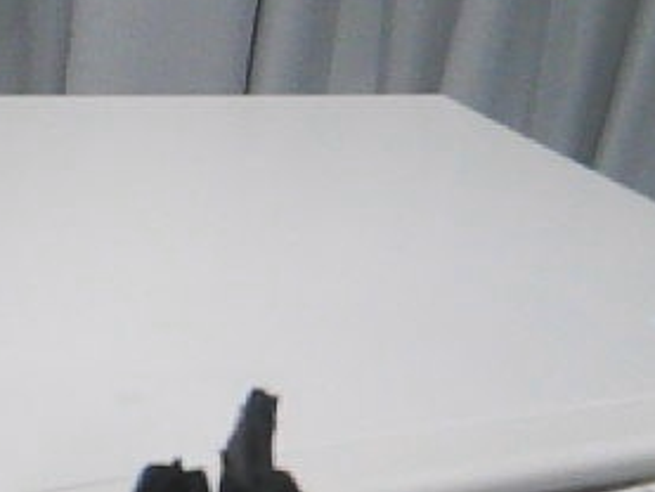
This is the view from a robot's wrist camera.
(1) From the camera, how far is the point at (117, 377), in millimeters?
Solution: 188 mm
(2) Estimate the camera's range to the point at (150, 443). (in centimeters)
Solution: 17.1 cm
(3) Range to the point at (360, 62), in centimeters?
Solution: 59.5 cm
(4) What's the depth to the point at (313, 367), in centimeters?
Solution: 20.4 cm
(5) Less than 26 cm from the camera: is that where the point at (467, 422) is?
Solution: yep
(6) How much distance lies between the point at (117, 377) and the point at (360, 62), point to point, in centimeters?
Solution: 42.6 cm
